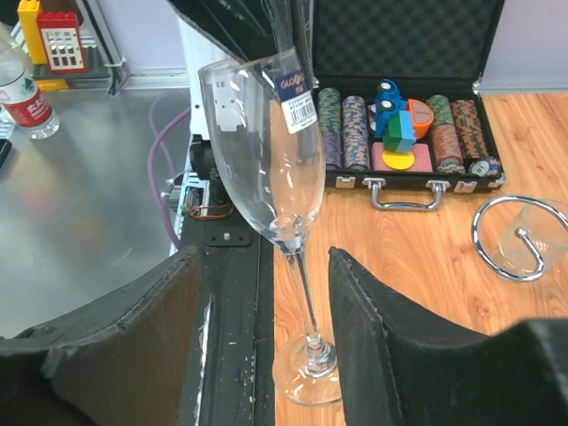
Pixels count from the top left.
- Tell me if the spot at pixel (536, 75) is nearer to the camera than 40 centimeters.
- No
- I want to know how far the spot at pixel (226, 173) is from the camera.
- Roughly 20.2 centimeters
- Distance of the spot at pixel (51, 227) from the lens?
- Roughly 61.3 centimeters
